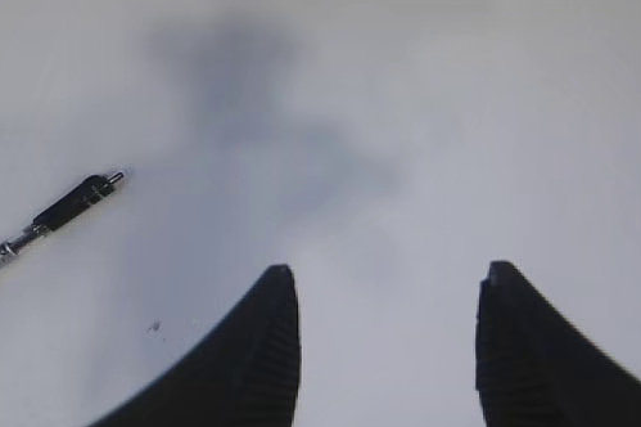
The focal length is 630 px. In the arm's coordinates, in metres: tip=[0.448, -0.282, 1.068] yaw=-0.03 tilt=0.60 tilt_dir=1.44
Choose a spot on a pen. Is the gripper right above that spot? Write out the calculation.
Pen: pixel (96, 187)
Where the gripper would land: (345, 267)
Error right in the image: about -0.154 m
Error up in the image: about 0.050 m
Image right, in the arm's axes = (cos(yaw), sin(yaw)) = (cos(-0.03), sin(-0.03)) = (1.000, -0.030)
Image up, in the arm's axes = (-sin(yaw), cos(yaw)) = (0.030, 1.000)
Move = error right * image right + error up * image up = -0.154 * (1.000, -0.030) + 0.050 * (0.030, 1.000) = (-0.152, 0.055) m
Target = tip + move = (0.448, -0.282) + (-0.152, 0.055) = (0.296, -0.227) m
Distance to move = sqrt((-0.152)^2 + 0.055^2) = 0.162 m
Lined up (within 0.02 m)? 0.162 >= 0.02, so no
